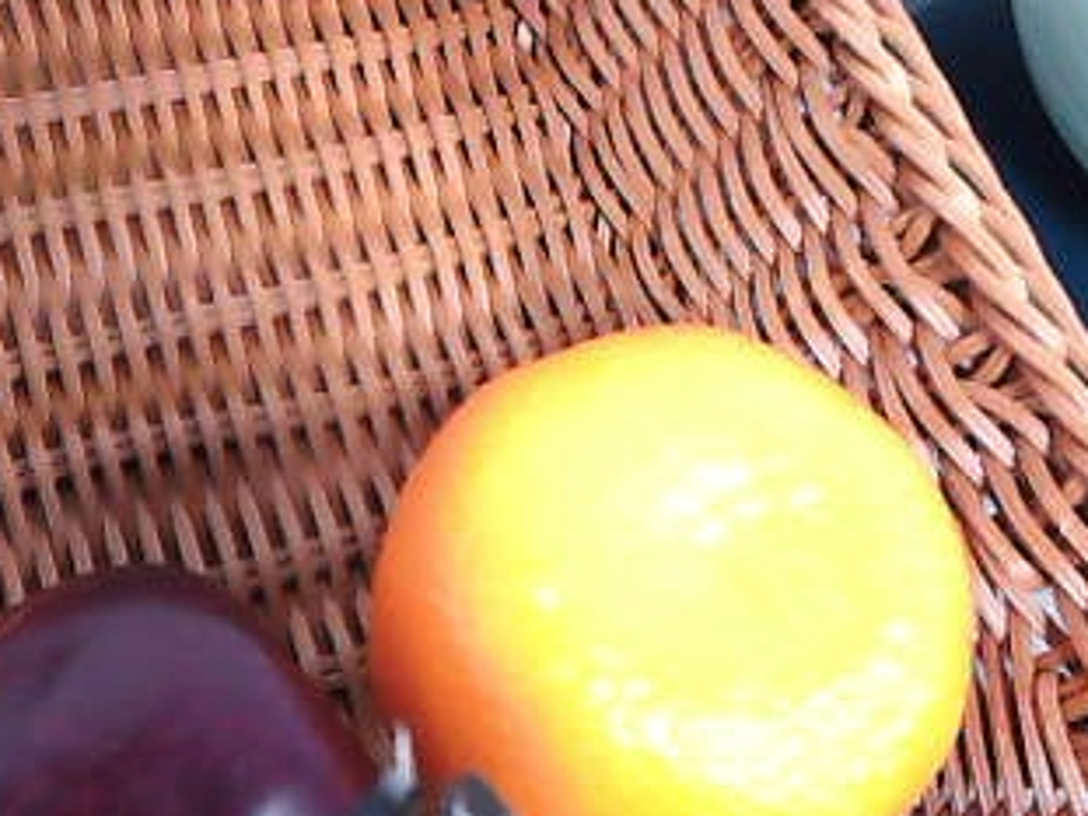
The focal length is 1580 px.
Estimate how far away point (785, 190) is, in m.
0.245
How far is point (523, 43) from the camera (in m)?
0.289
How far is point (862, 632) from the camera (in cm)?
18.7
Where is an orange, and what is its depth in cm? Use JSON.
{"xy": [673, 607], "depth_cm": 18.6}
